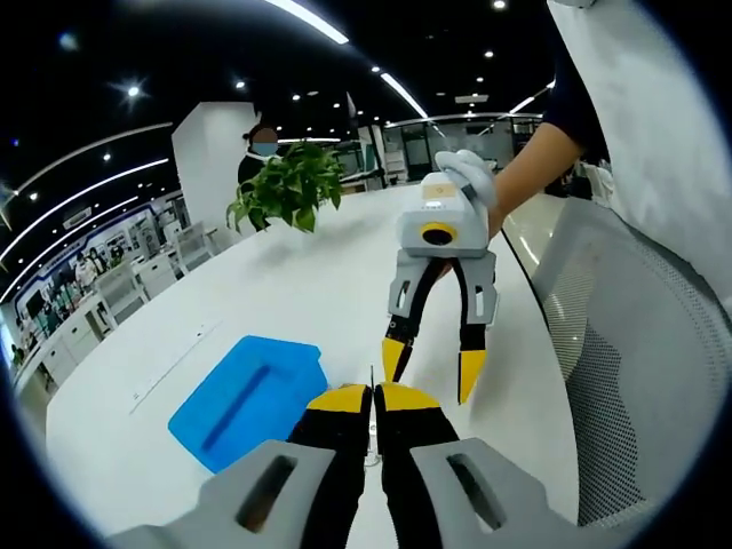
1. Please estimate how far the potted plant at (286, 189) lies from the point at (386, 344). No need to be exact. Answer in a sentence.
I get 567 millimetres.
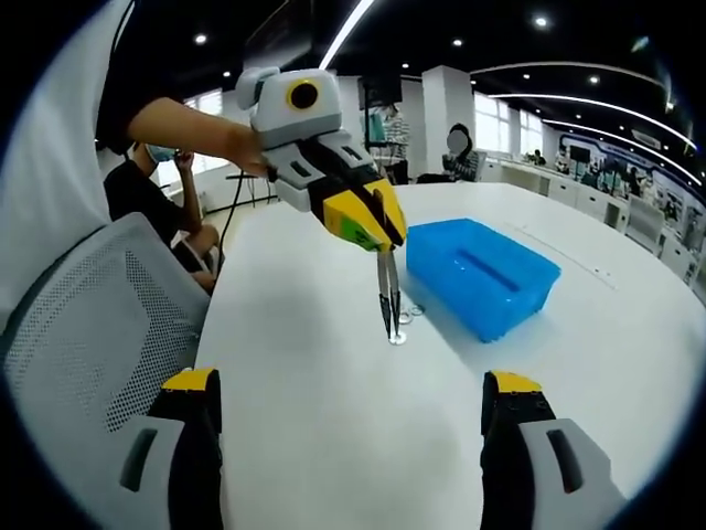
2. Please estimate how far the point at (354, 246) lies from the small silver washer at (394, 340). No need to be exact. Answer in a sentence.
I get 199 millimetres.
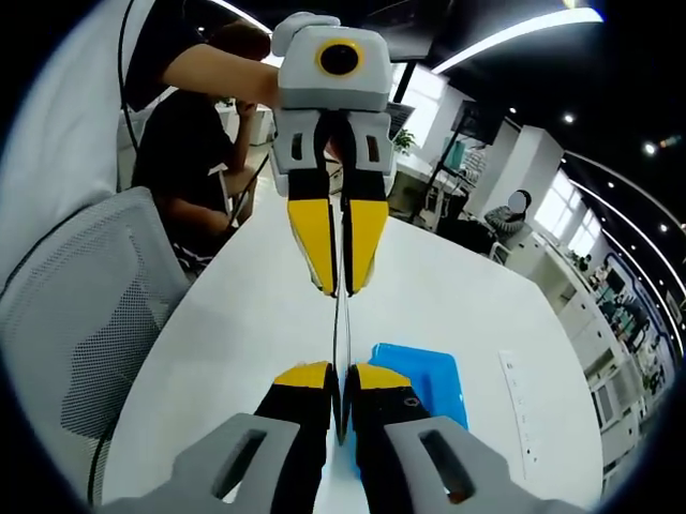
3. Please estimate how far the point at (287, 243) lies from the container at (422, 386). No need to be exact. Answer in a sentence.
I get 339 millimetres.
